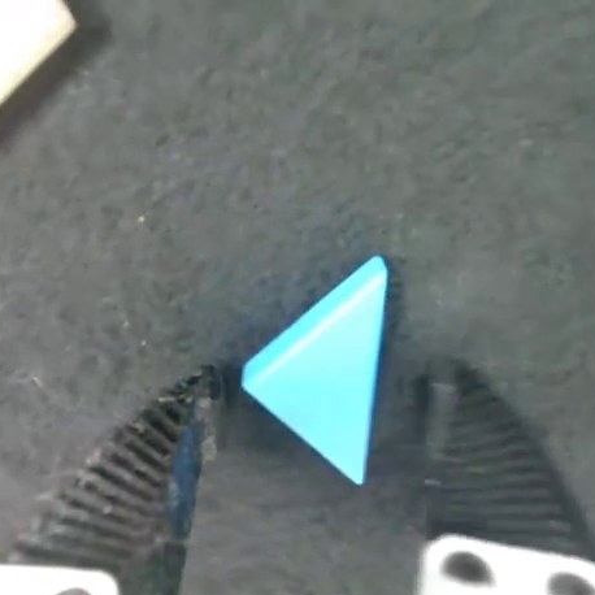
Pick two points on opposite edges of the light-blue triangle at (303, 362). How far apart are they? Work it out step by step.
Physical size ≈ 2.5 cm
Endpoints: (252, 356), (377, 371)
Size in the image = √((377 − 252)² + (371 − 356)²) = 126 px
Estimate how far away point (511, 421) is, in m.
0.100
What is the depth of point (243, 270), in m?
0.109
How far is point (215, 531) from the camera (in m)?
0.139
